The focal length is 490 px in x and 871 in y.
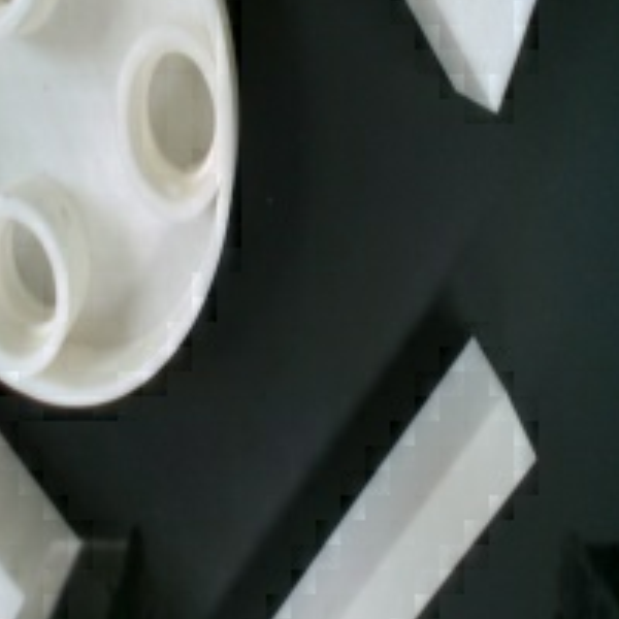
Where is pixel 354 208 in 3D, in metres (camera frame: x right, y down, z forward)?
(0.017, -0.021, 0.185)

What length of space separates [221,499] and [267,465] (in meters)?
0.021

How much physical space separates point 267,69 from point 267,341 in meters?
0.058

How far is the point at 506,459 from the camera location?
0.176 m

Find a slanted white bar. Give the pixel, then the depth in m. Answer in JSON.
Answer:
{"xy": [428, 509], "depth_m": 0.177}

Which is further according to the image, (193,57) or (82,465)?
(82,465)

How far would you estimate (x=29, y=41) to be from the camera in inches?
6.27

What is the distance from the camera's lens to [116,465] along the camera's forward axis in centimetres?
19.8

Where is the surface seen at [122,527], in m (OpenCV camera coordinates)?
(-0.077, 0.051, 0.203)

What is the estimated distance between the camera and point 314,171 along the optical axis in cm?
18.1

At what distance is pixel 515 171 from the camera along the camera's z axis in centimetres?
18.7

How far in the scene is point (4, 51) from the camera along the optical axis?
15.9 centimetres

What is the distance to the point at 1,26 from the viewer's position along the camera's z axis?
138mm

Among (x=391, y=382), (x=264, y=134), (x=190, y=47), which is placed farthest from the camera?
(x=391, y=382)

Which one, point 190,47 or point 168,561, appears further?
point 168,561

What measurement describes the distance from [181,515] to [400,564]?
9.1 cm

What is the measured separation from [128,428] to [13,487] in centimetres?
4.1

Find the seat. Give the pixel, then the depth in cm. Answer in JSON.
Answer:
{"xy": [78, 177], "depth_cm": 16.8}

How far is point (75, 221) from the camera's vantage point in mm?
167
